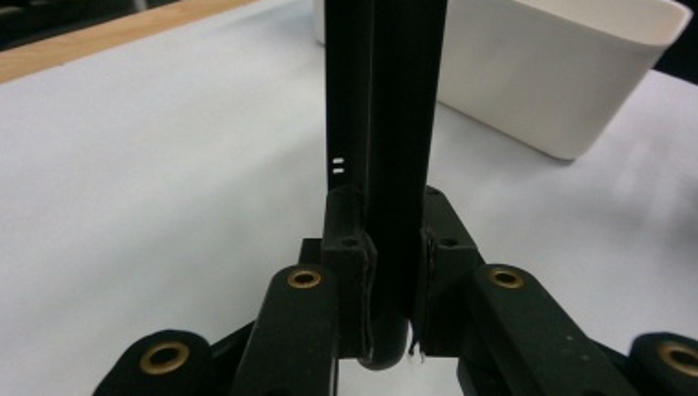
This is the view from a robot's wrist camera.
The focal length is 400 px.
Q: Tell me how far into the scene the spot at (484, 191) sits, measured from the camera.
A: 26.7cm
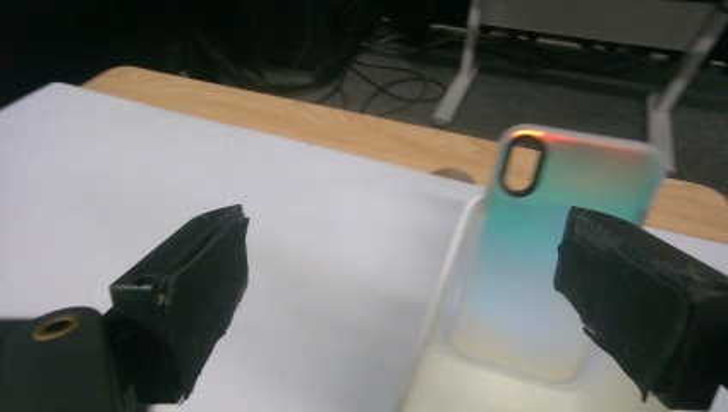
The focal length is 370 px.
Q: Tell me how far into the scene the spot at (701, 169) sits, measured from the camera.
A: 122.5cm
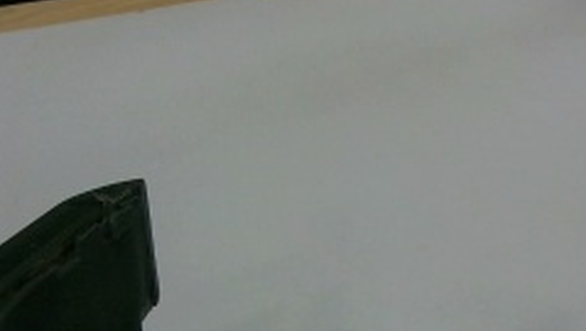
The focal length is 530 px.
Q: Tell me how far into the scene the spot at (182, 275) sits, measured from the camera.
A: 19.8cm
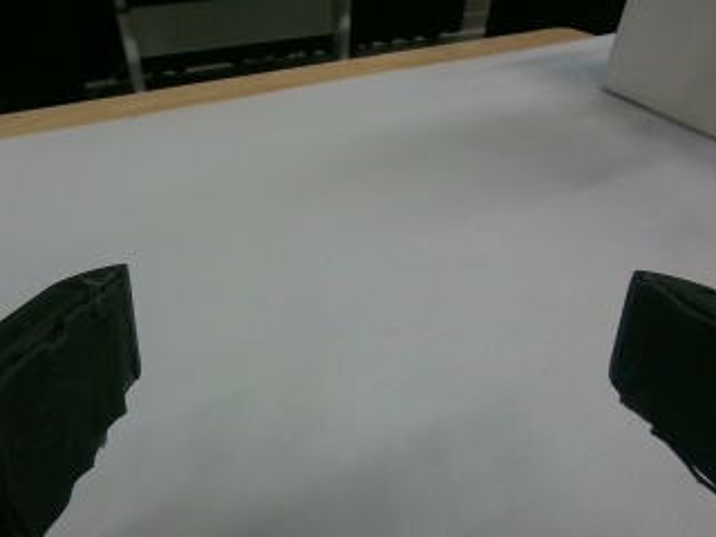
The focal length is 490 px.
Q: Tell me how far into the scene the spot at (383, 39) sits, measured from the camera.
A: 235.3cm
